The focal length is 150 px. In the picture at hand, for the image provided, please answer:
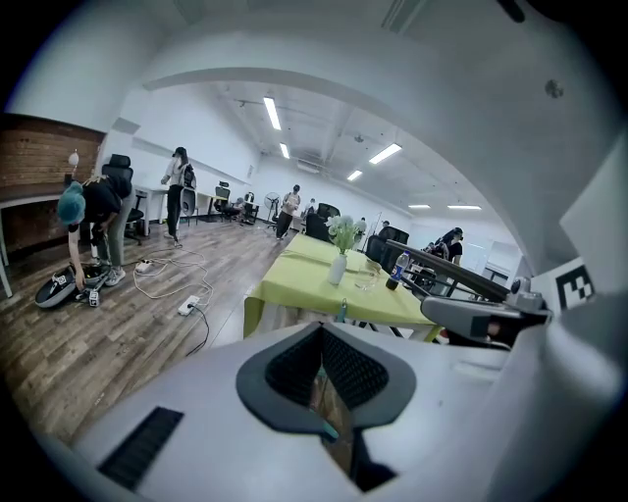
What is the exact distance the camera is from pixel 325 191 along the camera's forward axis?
5827 millimetres

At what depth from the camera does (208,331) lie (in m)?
0.875

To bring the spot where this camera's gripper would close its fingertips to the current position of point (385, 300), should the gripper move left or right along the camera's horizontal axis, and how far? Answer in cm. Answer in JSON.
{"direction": "right", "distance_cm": 29.1}

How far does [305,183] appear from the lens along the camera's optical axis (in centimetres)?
574.9

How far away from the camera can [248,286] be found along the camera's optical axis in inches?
63.93

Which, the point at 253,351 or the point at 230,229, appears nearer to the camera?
the point at 253,351

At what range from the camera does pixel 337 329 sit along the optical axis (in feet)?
0.326

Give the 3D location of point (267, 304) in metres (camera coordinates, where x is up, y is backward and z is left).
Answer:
(-0.191, -0.488, 0.174)

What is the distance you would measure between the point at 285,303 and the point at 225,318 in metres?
1.004

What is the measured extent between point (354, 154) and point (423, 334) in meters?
5.450

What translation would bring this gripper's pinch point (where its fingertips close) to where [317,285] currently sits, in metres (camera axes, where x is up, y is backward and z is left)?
(-0.078, -0.426, 0.007)

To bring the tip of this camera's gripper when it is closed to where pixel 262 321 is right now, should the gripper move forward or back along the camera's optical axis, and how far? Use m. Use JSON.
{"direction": "forward", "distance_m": 0.396}

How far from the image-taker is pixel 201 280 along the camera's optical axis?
1362 mm

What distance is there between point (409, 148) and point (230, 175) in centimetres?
536.0

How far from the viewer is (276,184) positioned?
5.660 meters

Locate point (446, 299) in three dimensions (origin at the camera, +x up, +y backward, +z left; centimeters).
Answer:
(-5.0, -11.6, -13.0)

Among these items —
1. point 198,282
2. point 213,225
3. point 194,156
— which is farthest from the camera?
point 213,225

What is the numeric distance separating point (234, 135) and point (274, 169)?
2345 mm

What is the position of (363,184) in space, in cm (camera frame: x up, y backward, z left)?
(278.7, -584.6, -197.3)

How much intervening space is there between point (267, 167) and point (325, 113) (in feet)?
11.846

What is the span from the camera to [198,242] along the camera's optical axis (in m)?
2.196

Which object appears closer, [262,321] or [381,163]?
[262,321]

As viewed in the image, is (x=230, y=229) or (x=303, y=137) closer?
(x=230, y=229)

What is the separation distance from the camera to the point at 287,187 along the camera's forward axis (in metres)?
5.716

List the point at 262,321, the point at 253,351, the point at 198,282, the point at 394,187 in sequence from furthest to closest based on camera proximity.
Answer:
the point at 394,187 → the point at 198,282 → the point at 262,321 → the point at 253,351

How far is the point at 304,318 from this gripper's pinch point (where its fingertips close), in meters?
1.467

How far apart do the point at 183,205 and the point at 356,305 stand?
2972 mm
